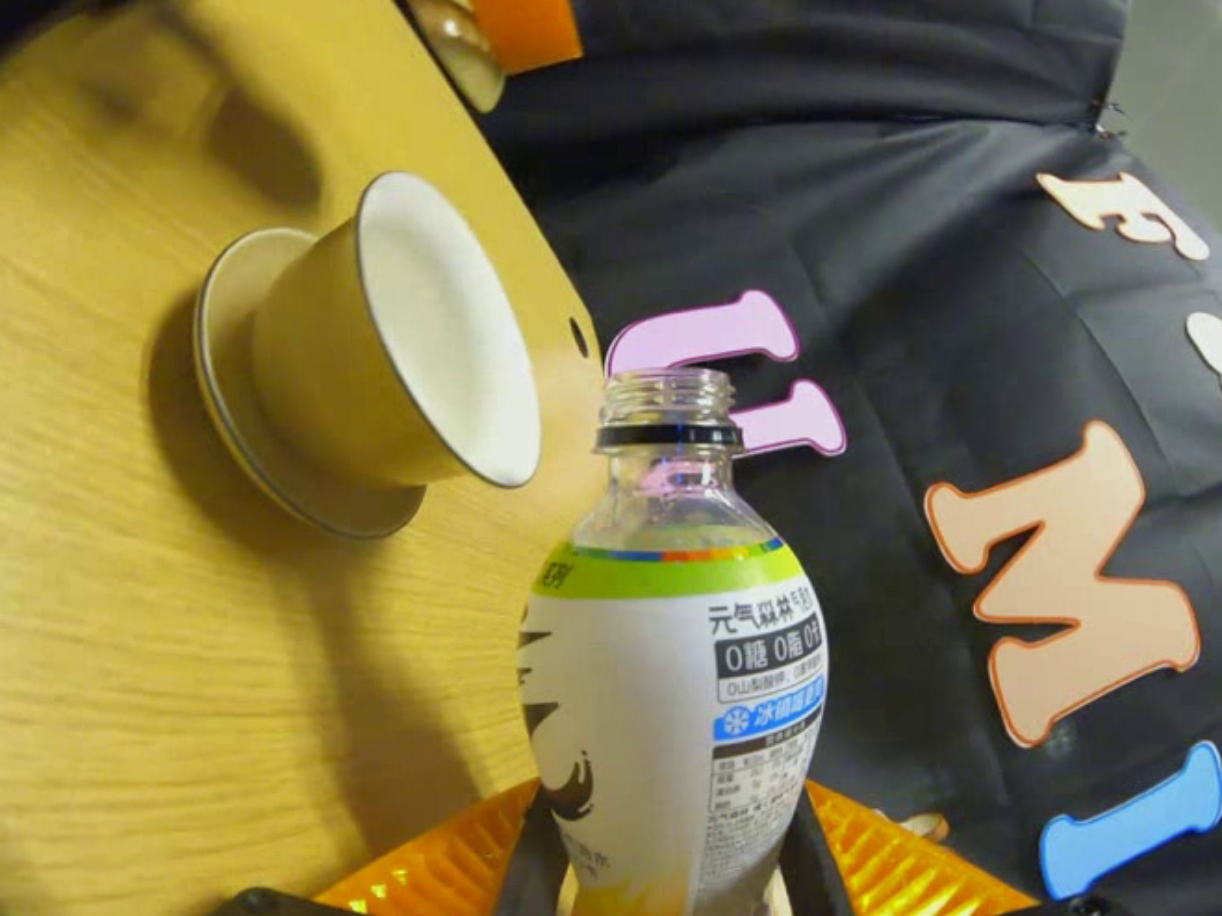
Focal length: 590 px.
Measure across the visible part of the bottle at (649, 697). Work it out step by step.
Actual size ≈ 5.1 cm
Edges: (521, 697), (822, 697)
Apparent size = 822 - 521 = 301 px
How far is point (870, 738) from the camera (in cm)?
58.8
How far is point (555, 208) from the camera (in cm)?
78.4
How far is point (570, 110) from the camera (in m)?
0.71
